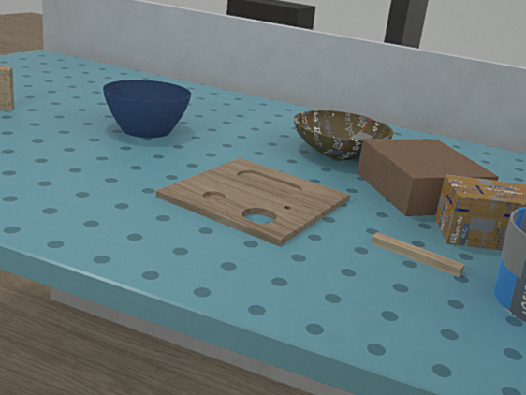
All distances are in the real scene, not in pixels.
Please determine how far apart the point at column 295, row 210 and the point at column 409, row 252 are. 14.5 cm.
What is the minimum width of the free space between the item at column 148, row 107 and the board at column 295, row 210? 12.8 cm.
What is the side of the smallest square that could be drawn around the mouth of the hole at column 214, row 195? 2.8 cm.
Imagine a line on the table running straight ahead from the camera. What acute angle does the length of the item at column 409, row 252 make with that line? 58 degrees.
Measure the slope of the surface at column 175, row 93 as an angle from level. 74 degrees.
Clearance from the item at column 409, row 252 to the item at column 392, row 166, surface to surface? 8.7 cm.
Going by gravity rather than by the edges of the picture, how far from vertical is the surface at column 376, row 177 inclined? 0 degrees.
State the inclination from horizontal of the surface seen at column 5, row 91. 90 degrees.
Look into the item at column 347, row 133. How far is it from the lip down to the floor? 4.0 cm.
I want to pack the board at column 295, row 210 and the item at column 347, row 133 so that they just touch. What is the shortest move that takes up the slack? 8.9 cm.
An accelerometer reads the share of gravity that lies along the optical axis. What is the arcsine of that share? 24 degrees.
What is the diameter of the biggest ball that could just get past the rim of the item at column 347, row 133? 14.8 cm.
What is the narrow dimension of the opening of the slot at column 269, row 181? 3.8 cm.
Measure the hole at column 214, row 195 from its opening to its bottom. 0.5 cm.
